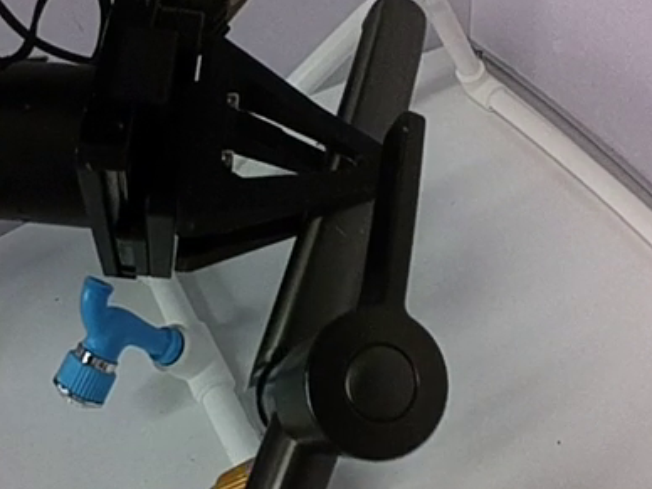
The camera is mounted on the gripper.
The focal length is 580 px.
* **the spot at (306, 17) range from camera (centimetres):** 63.4
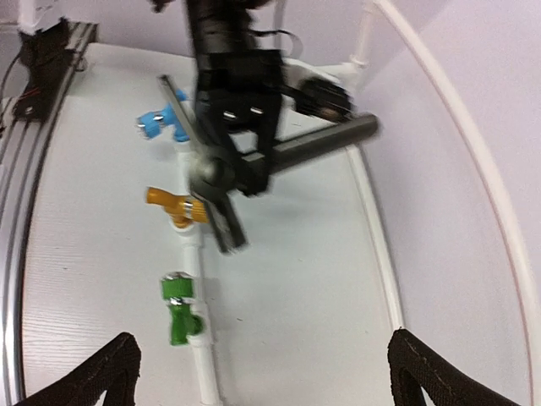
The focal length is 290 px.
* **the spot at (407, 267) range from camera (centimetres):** 60.7
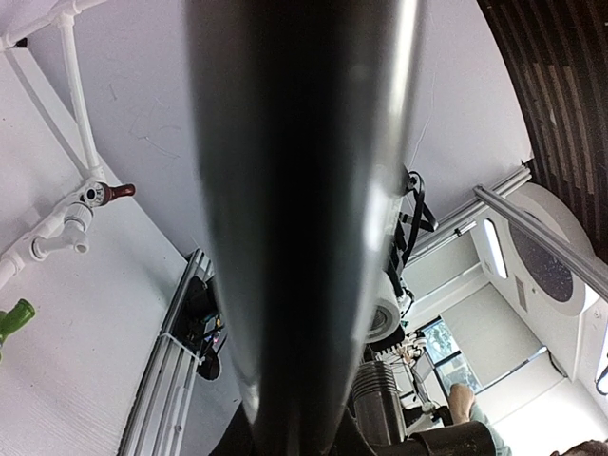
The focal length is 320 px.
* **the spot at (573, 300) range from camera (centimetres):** 223.6
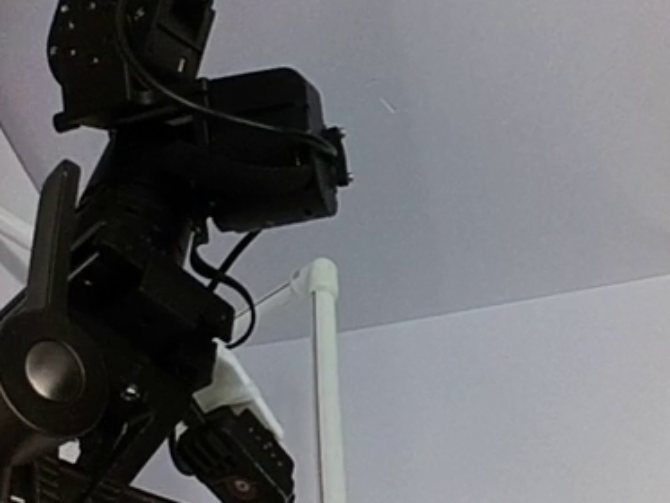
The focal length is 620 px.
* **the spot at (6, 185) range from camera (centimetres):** 67.3
